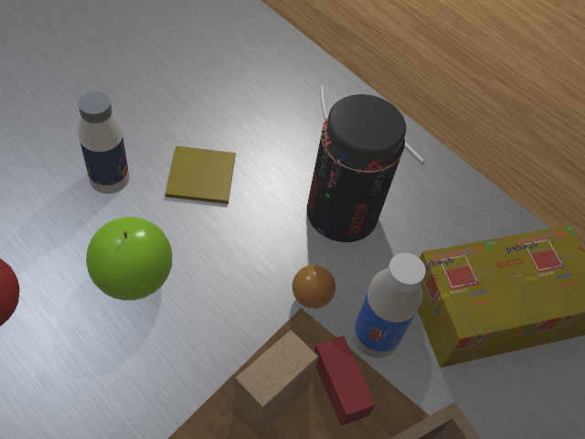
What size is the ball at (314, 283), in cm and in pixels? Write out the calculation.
True size ≈ 4.1 cm
Opposite edges: (314, 264), (314, 307)
Size in pixels = 307 - 264 = 43 px
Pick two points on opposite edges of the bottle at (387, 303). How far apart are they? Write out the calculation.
True size ≈ 4.5 cm
Opposite edges: (366, 293), (414, 316)
Size in pixels = √((414 - 366)² + (316 - 293)²) = 53 px
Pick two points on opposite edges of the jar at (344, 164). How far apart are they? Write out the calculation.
True size ≈ 7.5 cm
Opposite edges: (317, 155), (391, 181)
Size in pixels = √((391 - 317)² + (181 - 155)²) = 78 px
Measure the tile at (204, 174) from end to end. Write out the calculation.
True size ≈ 6.8 cm
Opposite edges: (170, 171), (231, 178)
Size in pixels = √((231 - 170)² + (178 - 171)²) = 61 px
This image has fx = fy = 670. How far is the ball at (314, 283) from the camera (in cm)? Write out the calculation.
Depth = focal length × true size / size in pixels = 670 × 4.1 / 43 = 63.9 cm
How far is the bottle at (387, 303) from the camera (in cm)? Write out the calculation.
Depth = focal length × true size / size in pixels = 670 × 4.5 / 53 = 56.9 cm
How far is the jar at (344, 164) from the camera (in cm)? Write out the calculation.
Depth = focal length × true size / size in pixels = 670 × 7.5 / 78 = 64.4 cm
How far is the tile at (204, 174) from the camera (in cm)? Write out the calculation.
Depth = focal length × true size / size in pixels = 670 × 6.8 / 61 = 74.7 cm
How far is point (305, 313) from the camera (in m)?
0.67
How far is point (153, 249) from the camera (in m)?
0.61
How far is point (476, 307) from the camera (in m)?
0.61
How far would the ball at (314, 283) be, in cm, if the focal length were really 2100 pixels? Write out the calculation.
Depth = focal length × true size / size in pixels = 2100 × 4.1 / 43 = 200.2 cm
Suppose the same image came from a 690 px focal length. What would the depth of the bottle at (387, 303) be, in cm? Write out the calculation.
Depth = focal length × true size / size in pixels = 690 × 4.5 / 53 = 58.6 cm
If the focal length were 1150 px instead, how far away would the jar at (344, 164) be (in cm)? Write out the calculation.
Depth = focal length × true size / size in pixels = 1150 × 7.5 / 78 = 110.6 cm
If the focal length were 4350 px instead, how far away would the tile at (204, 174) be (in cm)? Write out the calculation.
Depth = focal length × true size / size in pixels = 4350 × 6.8 / 61 = 484.9 cm
